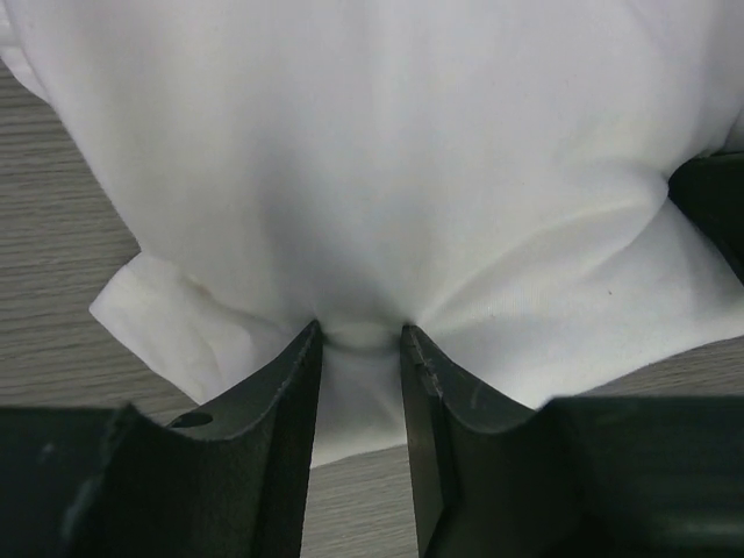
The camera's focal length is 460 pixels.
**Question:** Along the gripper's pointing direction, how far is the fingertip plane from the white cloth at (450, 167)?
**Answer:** 3.2cm ahead.

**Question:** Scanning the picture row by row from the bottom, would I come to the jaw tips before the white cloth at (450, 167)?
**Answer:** Yes.

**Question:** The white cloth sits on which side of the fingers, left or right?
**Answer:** Right, no doubt.

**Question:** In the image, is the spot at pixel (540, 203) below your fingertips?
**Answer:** No.

